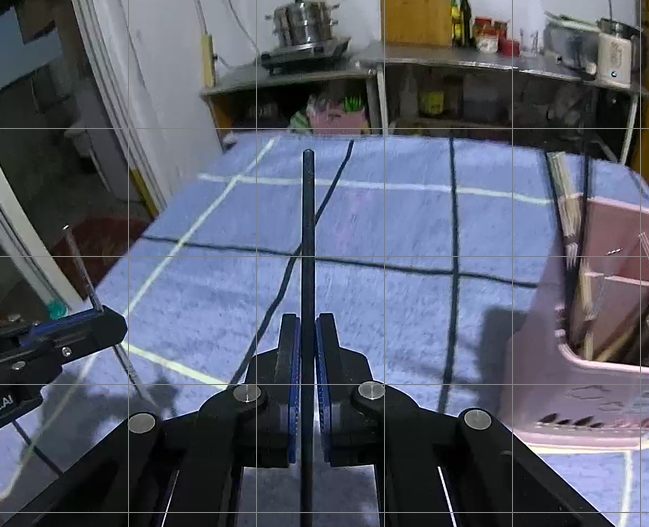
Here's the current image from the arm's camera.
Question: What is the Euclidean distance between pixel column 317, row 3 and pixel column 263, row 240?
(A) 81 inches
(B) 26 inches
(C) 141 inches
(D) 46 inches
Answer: (D)

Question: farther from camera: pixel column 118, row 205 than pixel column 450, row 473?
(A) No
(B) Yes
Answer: (B)

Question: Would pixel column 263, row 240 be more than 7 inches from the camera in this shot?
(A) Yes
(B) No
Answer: (A)

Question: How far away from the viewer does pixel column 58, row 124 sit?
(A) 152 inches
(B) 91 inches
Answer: (B)

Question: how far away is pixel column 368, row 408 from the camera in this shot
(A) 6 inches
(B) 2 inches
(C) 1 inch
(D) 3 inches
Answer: (D)

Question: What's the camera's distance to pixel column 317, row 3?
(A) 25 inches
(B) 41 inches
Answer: (B)

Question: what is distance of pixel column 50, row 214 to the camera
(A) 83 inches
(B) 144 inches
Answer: (A)

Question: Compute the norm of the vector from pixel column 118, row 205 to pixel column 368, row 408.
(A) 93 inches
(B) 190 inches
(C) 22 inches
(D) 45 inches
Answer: (A)

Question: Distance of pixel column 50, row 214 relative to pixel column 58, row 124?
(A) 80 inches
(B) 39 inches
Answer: (B)

